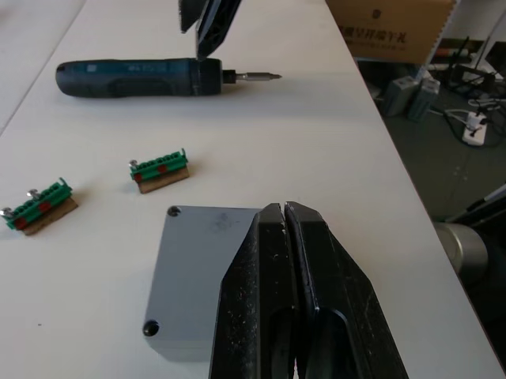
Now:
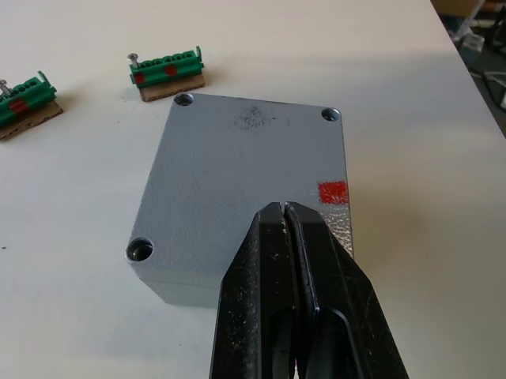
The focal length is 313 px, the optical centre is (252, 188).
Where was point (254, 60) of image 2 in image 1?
[228, 151]
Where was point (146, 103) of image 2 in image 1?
[144, 195]
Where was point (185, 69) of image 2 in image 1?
[173, 166]
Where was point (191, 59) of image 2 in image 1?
[178, 159]
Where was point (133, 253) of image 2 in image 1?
[146, 331]
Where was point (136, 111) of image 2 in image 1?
[137, 202]
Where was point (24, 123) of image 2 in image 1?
[48, 218]
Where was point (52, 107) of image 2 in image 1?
[69, 203]
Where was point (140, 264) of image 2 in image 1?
[152, 338]
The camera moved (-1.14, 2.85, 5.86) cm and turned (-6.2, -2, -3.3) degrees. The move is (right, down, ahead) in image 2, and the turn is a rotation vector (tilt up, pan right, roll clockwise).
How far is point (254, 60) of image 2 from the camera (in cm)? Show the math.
Match in image 1: (228, 151)
Lens distortion: small
With the camera's turn undone = (228, 151) rotated by (6.2, 2, 3.3) degrees = (242, 115)
Disparity in y = 115 - 60 = 55 px
Pixels from centre = 115 - 188 = -73 px
Depth = (focal length × move down - pixels from centre × move ahead) / disparity = (313 × 2.85 - (-73) × 5.86) / 55 = (892.05 - (-427.78)) / 55 = 1319.83 / 55 = 24.0 cm
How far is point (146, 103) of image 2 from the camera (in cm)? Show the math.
Match in image 1: (144, 195)
Lens distortion: small
With the camera's turn undone = (144, 195) rotated by (6.2, 2, 3.3) degrees = (156, 155)
Disparity in y = 155 - 103 = 52 px
Pixels from centre = 155 - 188 = -33 px
Depth = (focal length × move down - pixels from centre × move ahead) / disparity = (313 × 2.85 - (-33) × 5.86) / 52 = (892.05 - (-193.38)) / 52 = 1085.43 / 52 = 20.9 cm
